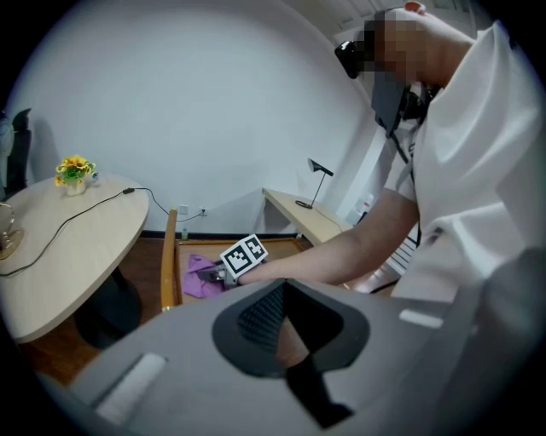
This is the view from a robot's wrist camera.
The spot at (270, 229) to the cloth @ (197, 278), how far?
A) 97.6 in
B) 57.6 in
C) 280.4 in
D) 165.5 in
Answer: B) 57.6 in
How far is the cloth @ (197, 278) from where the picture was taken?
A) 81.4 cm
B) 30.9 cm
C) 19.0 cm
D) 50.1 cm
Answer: B) 30.9 cm
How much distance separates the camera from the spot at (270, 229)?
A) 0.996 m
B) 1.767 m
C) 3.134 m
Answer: B) 1.767 m
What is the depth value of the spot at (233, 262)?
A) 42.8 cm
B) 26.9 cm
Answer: B) 26.9 cm
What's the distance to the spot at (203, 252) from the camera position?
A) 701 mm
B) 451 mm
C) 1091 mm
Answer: B) 451 mm
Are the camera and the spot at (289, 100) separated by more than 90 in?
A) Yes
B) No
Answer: B) No
